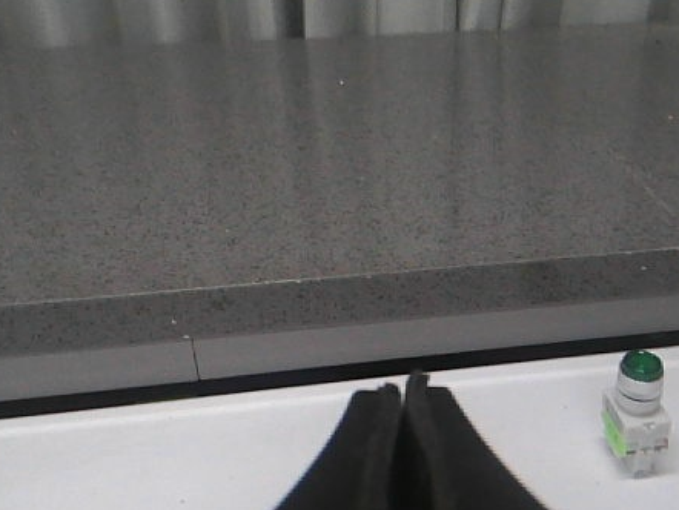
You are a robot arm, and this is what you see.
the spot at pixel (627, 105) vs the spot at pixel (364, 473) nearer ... the spot at pixel (364, 473)
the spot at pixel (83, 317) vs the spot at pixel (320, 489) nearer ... the spot at pixel (320, 489)
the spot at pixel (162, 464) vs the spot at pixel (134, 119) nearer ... the spot at pixel (162, 464)
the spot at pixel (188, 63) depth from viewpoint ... 38 in
